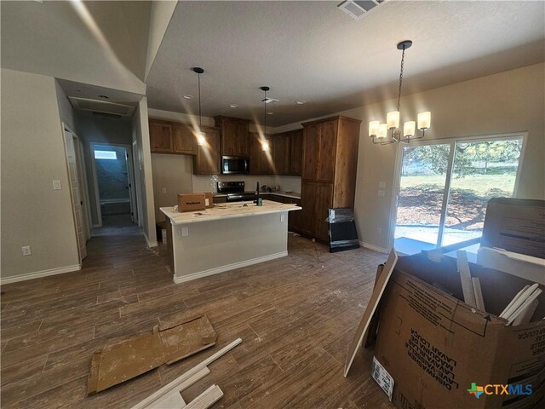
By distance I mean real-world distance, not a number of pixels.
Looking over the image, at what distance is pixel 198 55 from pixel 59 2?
175cm

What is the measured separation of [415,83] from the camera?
9.97 ft

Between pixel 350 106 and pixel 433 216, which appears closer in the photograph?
pixel 433 216

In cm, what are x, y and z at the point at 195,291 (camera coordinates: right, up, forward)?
(-95, -108, 270)

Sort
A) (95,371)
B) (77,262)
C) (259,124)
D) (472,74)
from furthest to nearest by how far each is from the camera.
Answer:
(259,124) > (77,262) > (472,74) > (95,371)

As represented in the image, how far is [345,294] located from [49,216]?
4.10 m

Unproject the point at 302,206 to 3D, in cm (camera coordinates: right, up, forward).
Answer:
(69, -5, 495)

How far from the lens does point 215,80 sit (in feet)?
10.1

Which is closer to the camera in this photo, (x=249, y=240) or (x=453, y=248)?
(x=453, y=248)

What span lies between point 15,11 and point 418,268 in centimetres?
461

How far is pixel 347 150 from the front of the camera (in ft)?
13.9

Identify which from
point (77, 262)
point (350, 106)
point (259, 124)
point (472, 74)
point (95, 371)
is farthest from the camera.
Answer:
point (259, 124)

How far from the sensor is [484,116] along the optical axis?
284 centimetres

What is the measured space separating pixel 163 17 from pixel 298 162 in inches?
154

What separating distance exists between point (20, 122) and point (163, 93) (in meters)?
1.82

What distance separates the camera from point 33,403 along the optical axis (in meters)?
1.41

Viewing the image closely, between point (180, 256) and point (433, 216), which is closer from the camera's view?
point (180, 256)

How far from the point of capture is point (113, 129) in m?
5.55

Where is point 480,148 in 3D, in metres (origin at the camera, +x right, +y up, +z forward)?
(2.85, 0.76, 2.99)

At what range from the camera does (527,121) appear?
2.53 metres

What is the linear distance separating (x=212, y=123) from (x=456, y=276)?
17.9 ft

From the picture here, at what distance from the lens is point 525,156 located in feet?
8.42

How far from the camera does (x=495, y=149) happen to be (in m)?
2.86
